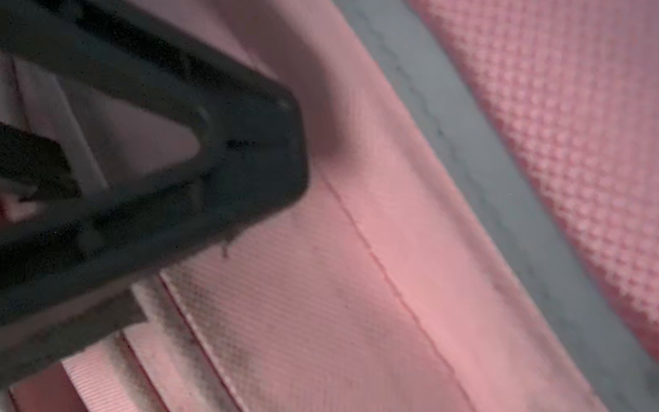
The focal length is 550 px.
In this image, the depth of point x=538, y=166 is roughly 85 mm.
A string stretched from point x=341, y=245 to point x=538, y=166 would measure 32 mm.
The segment joining point x=85, y=27 and point x=451, y=295 has a length of 63 mm.
